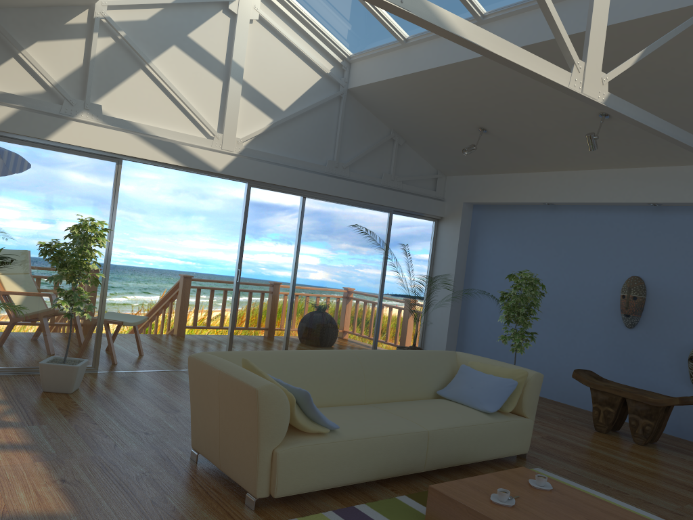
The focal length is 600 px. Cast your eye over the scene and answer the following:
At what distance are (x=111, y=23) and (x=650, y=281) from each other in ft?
18.6

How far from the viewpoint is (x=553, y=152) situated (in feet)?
21.0

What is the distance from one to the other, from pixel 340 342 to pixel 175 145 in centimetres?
299

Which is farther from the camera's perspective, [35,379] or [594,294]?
[594,294]

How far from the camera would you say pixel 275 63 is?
640cm

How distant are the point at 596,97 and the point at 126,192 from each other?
10578 millimetres

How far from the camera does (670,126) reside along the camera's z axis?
350 cm

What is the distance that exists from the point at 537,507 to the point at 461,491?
37cm

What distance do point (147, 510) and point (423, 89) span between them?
4857 millimetres

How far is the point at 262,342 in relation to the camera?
6.53 metres

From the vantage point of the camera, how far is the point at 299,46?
6.50 m

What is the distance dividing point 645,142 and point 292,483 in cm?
453

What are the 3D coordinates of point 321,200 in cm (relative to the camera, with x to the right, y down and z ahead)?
(-28, -68, 685)

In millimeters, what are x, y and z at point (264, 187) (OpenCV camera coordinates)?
(-873, -773, 6374)

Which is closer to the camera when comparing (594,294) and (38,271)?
(38,271)

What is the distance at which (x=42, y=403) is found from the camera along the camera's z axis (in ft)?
14.4

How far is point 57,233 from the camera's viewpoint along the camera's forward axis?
5.25m

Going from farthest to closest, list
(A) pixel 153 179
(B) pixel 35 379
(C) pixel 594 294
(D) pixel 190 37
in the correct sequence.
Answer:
(A) pixel 153 179 → (C) pixel 594 294 → (D) pixel 190 37 → (B) pixel 35 379

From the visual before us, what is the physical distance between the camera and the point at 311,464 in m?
3.13

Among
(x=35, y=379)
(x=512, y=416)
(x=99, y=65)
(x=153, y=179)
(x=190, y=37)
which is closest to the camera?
(x=512, y=416)

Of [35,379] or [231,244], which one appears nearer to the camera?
[35,379]

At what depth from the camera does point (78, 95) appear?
17.2ft

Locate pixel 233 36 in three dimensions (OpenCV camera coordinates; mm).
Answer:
(-1143, -2262, 6088)
